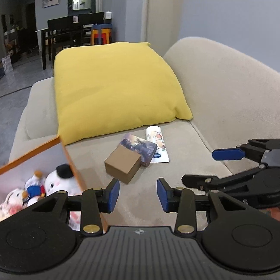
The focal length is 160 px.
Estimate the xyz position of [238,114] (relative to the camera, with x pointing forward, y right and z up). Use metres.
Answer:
(0.367, 0.260, 0.068)

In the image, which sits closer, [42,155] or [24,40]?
[42,155]

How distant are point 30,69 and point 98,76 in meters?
2.70

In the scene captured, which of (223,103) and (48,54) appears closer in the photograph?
(223,103)

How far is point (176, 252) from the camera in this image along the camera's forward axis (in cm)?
4.6

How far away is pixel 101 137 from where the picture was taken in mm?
449

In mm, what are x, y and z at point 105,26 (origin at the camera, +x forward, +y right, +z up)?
(1735, -454, 1517)

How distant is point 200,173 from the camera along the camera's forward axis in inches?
14.60

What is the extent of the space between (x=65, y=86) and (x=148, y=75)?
0.816 ft

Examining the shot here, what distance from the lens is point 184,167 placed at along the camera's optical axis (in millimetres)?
382

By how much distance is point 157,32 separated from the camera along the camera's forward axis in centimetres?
156.2

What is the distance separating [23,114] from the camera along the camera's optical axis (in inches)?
22.56

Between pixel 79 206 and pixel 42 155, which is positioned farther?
pixel 42 155

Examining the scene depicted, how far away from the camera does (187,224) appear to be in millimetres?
63

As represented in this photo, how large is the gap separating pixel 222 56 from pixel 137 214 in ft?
1.63

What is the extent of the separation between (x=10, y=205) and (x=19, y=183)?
0.07m

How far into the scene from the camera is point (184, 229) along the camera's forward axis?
0.197 ft
